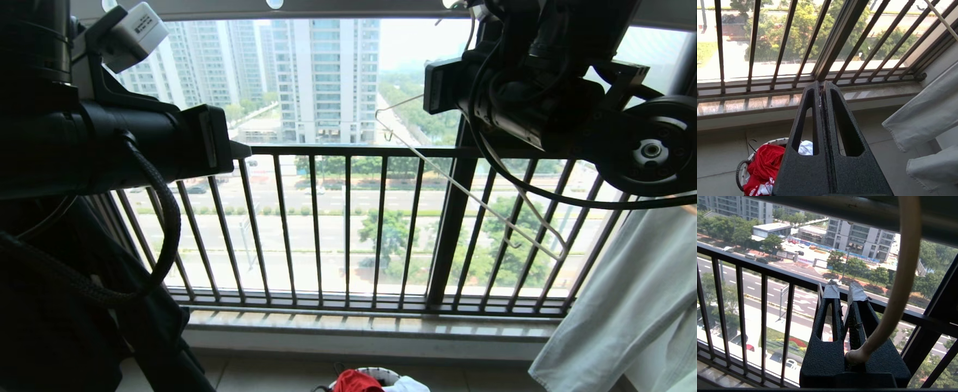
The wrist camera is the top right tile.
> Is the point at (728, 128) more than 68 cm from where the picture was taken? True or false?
True
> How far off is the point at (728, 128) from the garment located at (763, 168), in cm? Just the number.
58
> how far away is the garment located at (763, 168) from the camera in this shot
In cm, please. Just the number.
93
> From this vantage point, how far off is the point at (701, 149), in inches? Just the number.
50
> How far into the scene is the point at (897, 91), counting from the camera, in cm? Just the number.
167
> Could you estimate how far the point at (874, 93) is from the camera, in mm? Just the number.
1577
